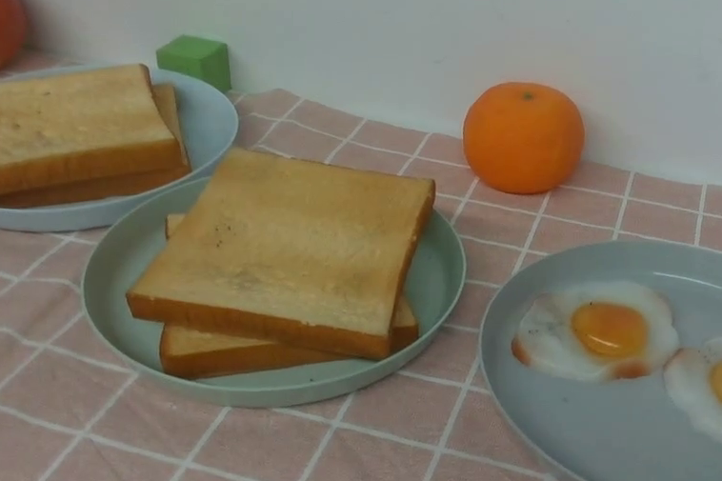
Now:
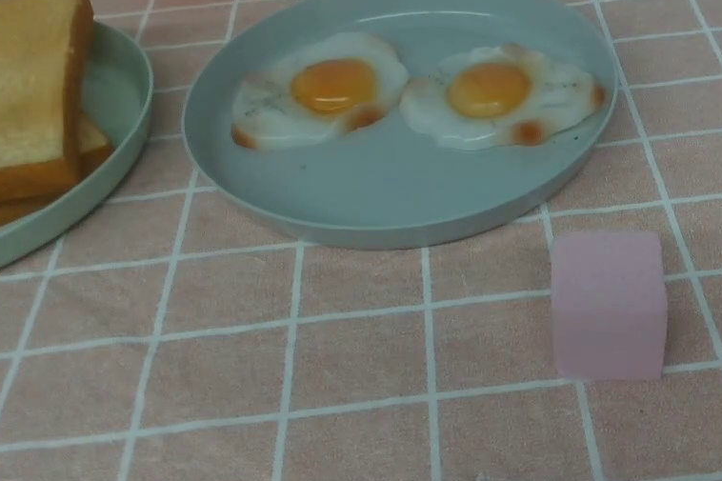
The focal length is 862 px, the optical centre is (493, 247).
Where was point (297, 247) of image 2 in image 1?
[544, 479]
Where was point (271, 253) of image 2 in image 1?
[521, 478]
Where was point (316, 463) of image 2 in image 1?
out of view
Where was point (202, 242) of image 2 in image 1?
[465, 442]
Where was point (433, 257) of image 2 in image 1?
out of view
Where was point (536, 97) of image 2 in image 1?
out of view
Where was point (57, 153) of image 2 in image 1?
[383, 330]
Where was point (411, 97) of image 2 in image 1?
[679, 367]
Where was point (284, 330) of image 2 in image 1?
out of view
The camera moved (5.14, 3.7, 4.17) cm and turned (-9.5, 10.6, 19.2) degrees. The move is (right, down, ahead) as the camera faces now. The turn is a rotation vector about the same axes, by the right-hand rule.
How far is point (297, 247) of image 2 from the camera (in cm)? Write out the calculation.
Same point in image 1: (544, 479)
Lens distortion: small
Without the rotation = (544, 479) rotated by (9.5, -10.6, -19.2) degrees = (436, 331)
Parallax in x = 436 - 297 = 139 px
Pixels from centre = 436 - 493 = -57 px
Depth = (focal length · move right - pixels from centre · move ahead) / parallax = (862 · 5.14 - (-57) · 4.17) / 139 = (4430.68 - (-237.69)) / 139 = 4668.37 / 139 = 33.6 cm
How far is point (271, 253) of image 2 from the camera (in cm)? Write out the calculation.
Same point in image 1: (521, 478)
Lens distortion: small
Without the rotation = (521, 478) rotated by (9.5, -10.6, -19.2) degrees = (414, 338)
Parallax in x = 414 - 271 = 143 px
Pixels from centre = 414 - 493 = -79 px
Depth = (focal length · move right - pixels from centre · move ahead) / parallax = (862 · 5.14 - (-79) · 4.17) / 143 = (4430.68 - (-329.43)) / 143 = 4760.11 / 143 = 33.3 cm
